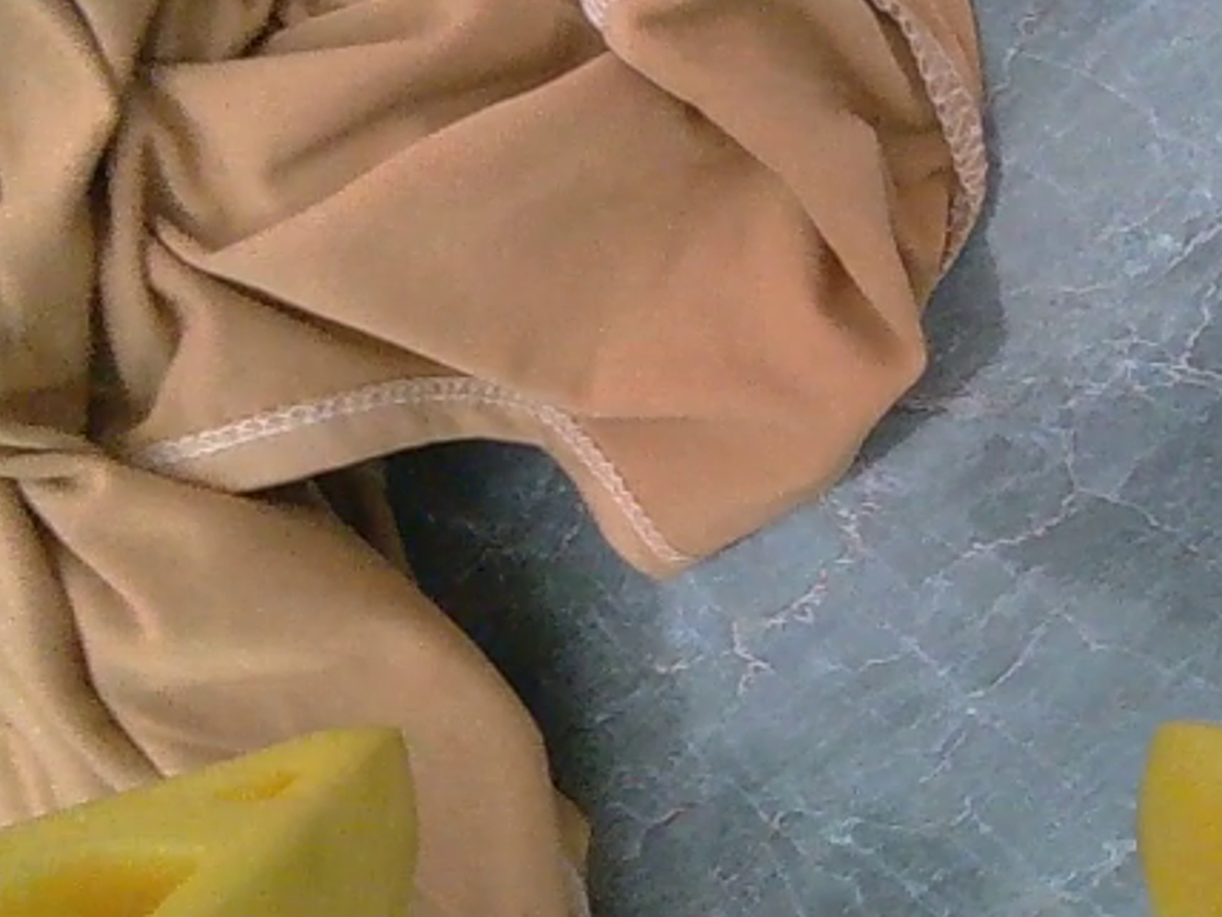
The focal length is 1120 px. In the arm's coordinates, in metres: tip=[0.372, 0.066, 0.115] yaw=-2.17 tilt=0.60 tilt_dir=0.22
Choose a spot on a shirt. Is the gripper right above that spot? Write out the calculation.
Shirt: pixel (461, 795)
Going straight down, the gripper lands at: (1041, 541)
Gap right in the picture ≈ -0.086 m
Gap up in the picture ≈ -0.042 m
Picture right, in the arm's axes = (cos(yaw), sin(yaw)) = (cos(-2.17), sin(-2.17)) = (-0.564, -0.826)
Picture up, in the arm's axes = (-sin(yaw), cos(yaw)) = (0.826, -0.564)
Move = gap right * picture right + gap up * picture up = -0.086 * (-0.564, -0.826) + (-0.042) * (0.826, -0.564) = (0.014, 0.095) m
Goal = tip + move = (0.372, 0.066) + (0.014, 0.095) = (0.386, 0.161) m
Distance to move = sqrt(0.014^2 + 0.095^2) = 0.096 m
Lined up (within 0.02 m)? 0.096 >= 0.02, so no
